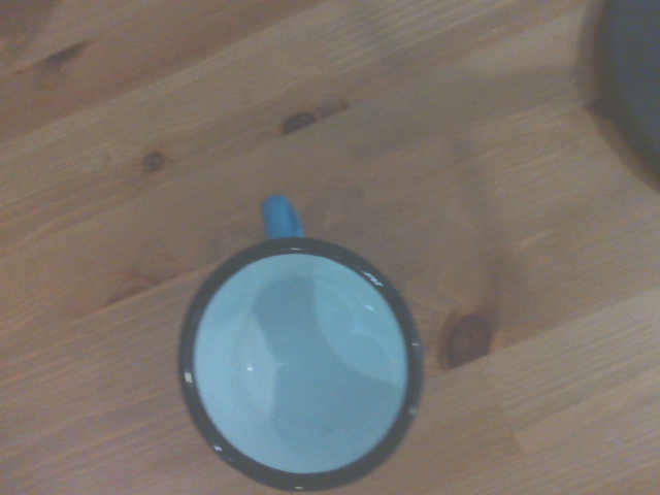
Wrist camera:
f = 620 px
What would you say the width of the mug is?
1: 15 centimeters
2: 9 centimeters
2
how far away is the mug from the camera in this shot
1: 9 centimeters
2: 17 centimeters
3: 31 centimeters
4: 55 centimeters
3
